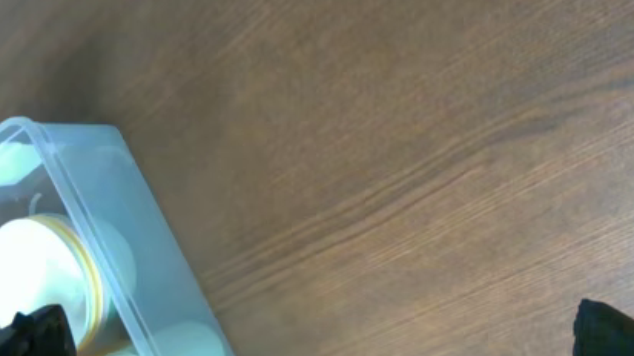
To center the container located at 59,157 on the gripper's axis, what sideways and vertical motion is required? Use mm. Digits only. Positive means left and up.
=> (+185, -83)
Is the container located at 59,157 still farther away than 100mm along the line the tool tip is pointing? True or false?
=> true
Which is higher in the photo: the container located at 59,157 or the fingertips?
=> the container located at 59,157
